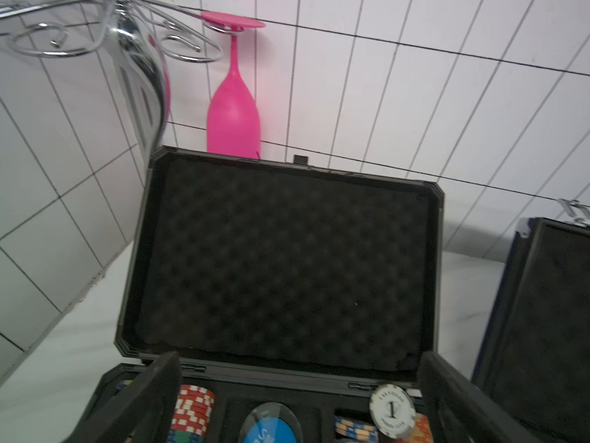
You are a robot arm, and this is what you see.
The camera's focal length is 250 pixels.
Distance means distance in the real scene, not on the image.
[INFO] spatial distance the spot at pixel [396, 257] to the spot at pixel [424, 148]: 20.7cm
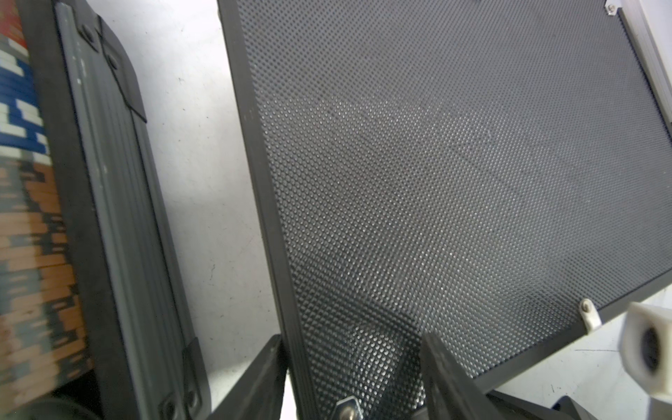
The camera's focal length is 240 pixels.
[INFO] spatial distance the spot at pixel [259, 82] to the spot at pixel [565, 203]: 15.2cm
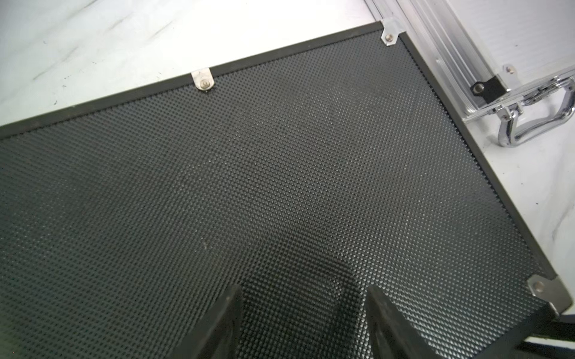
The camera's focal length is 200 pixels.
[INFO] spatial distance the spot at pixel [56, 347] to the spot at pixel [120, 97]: 12.0cm
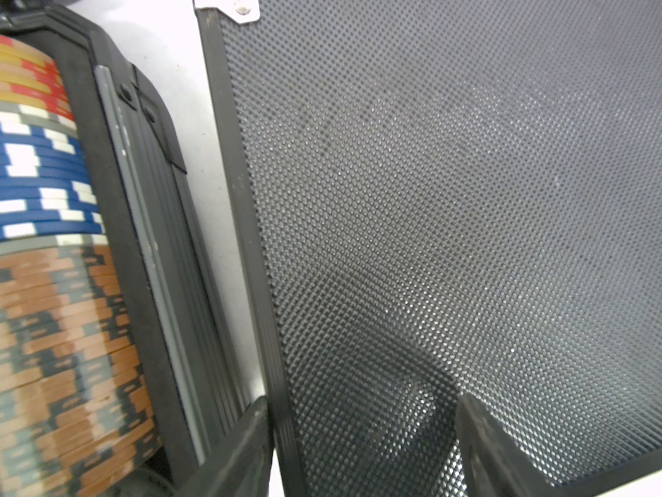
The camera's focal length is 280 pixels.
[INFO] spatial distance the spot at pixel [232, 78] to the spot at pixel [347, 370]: 9.5cm
